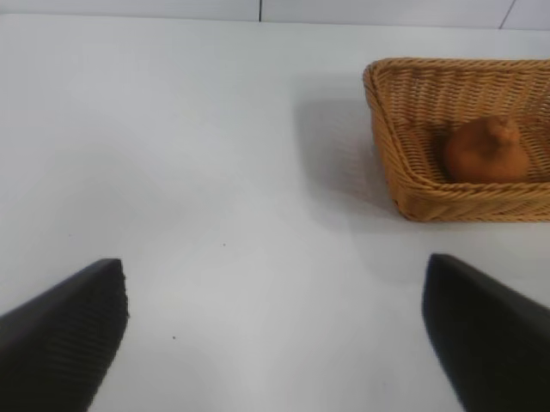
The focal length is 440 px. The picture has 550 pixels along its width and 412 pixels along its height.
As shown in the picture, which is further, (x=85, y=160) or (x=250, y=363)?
(x=85, y=160)

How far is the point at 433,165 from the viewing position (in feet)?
1.643

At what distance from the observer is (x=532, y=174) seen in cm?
50.3

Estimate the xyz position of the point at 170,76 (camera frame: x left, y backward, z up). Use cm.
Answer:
(14.3, -58.0, 15.3)

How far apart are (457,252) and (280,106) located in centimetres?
27.2

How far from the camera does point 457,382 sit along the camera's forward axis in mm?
108

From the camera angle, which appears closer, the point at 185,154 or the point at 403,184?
the point at 403,184

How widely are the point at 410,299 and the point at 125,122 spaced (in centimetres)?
36.7

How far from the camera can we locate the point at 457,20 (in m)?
0.709

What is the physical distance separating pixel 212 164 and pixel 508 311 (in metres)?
0.426

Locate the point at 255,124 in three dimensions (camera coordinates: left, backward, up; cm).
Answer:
(3.0, -53.8, 8.5)

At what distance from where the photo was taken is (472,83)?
1.677 ft

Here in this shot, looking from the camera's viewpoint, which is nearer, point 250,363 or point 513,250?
point 250,363

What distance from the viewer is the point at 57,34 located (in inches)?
24.17

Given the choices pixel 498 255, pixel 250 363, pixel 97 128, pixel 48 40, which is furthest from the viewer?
pixel 48 40

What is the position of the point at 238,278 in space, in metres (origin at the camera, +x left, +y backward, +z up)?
(0.038, -0.407, -0.077)

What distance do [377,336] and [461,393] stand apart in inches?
11.34

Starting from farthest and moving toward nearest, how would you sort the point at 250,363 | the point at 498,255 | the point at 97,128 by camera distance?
the point at 97,128 > the point at 498,255 > the point at 250,363

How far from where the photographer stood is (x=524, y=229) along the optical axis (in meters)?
0.470

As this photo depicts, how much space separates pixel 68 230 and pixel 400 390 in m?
0.328

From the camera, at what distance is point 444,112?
53.7cm

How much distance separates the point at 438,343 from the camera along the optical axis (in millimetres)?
117

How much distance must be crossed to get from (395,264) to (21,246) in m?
0.348
